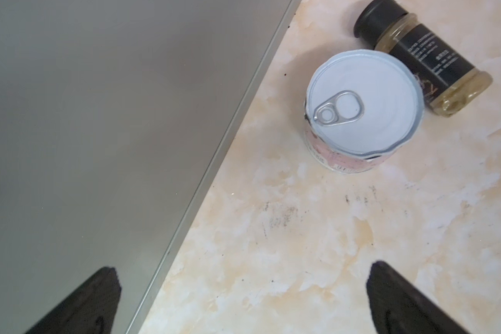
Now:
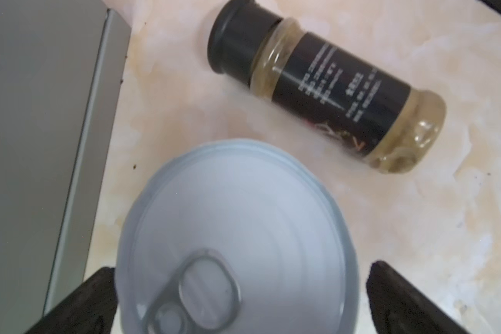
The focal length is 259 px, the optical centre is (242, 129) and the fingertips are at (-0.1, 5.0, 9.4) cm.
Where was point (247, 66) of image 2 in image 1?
[378, 34]
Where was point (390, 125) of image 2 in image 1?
[454, 81]
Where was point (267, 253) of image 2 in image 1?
[380, 99]
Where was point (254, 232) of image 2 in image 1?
[375, 89]
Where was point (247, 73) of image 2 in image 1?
[376, 39]
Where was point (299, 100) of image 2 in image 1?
[406, 57]
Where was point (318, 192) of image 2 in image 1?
[409, 81]
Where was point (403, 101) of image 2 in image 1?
[466, 71]
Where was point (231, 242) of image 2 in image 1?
[362, 90]
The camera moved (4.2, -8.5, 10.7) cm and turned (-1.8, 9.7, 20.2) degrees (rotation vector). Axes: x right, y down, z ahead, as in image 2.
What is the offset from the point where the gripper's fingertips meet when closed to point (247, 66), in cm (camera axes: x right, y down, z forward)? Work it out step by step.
Match in image 1: (378, 34)
Lens distortion: small, but non-square pixels can throw off triangulation
Depth by eye ≈ 12.5 cm
Right of the camera = (x − centre x) × depth / focal length = (247 − 242) × 12.5 / 259 = 0.2 cm
Down from the camera = (y − centre y) × depth / focal length = (66 − 129) × 12.5 / 259 = -3.0 cm
Offset = (right, down, depth) − fingertips = (0.2, -3.0, 12.5) − (-0.1, 5.0, 9.4) = (0.3, -8.0, 3.1) cm
Between the fingers? no
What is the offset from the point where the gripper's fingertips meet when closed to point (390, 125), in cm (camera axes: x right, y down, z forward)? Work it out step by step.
Match in image 1: (454, 81)
Lens distortion: small
Corrected for the turn = (454, 81) rotated by (1.8, -9.7, -20.2) degrees = (365, 22)
Parallax in y = 22 − 125 = -103 px
Pixels from centre = 22 − 129 = -107 px
Depth = (focal length × move down − pixels from centre × move ahead) / parallax = (259 × (-8.5) − (-107) × 10.7) / (-103) = (-2201.5 − (-1144.9)) / (-103) = -1056.6 / (-103) = 10.3 cm
Right of the camera = (x − centre x) × depth / focal length = (390 − 242) × 10.3 / 259 = 5.9 cm
Down from the camera = (y − centre y) × depth / focal length = (125 − 129) × 10.3 / 259 = -0.2 cm
Offset = (right, down, depth) − fingertips = (5.9, -0.2, 10.3) − (-0.1, 5.0, 9.4) = (6.0, -5.2, 0.9) cm
Between the fingers? no
